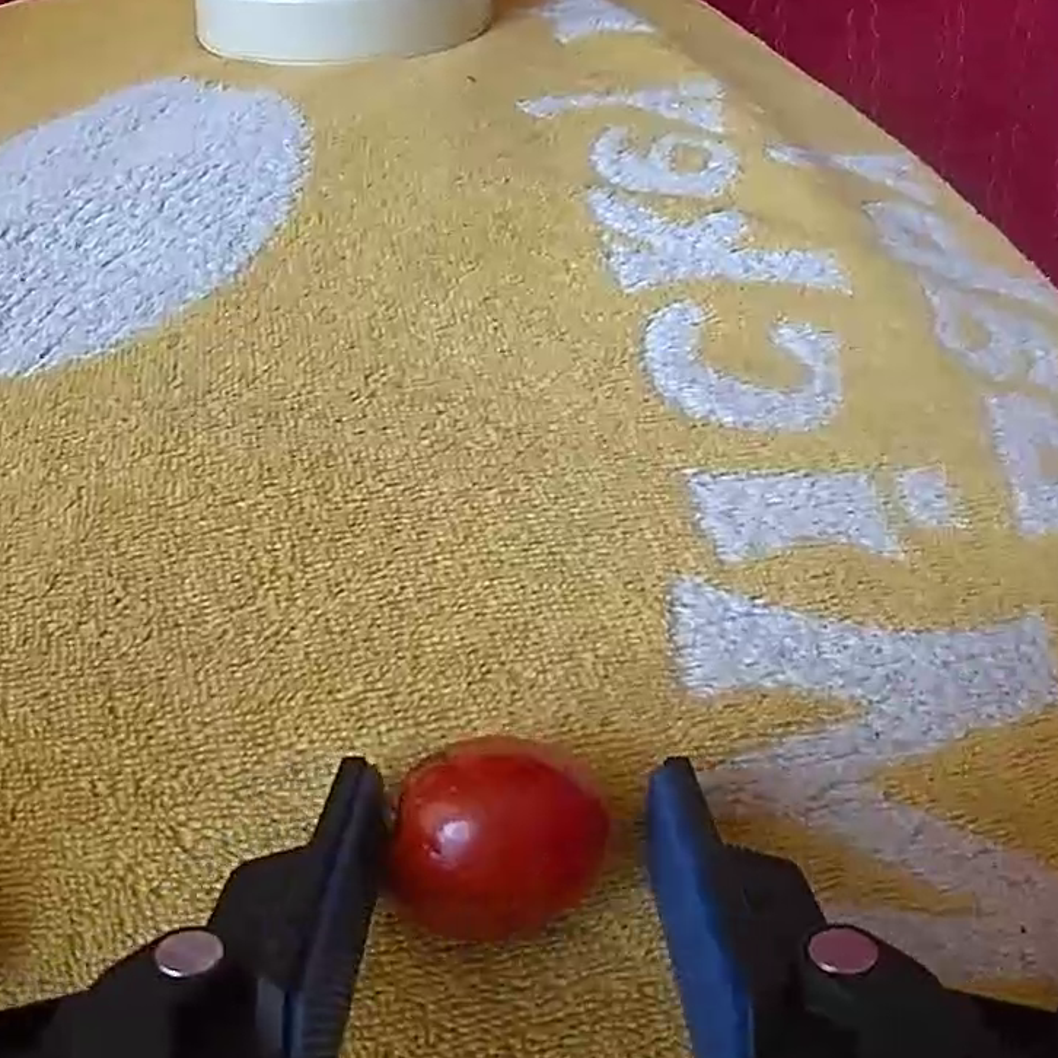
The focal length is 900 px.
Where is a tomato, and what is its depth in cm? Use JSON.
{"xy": [502, 840], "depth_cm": 10.4}
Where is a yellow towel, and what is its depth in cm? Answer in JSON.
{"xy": [169, 539], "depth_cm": 15.3}
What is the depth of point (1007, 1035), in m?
0.068
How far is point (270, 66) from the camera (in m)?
0.282
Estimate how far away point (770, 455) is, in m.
0.171
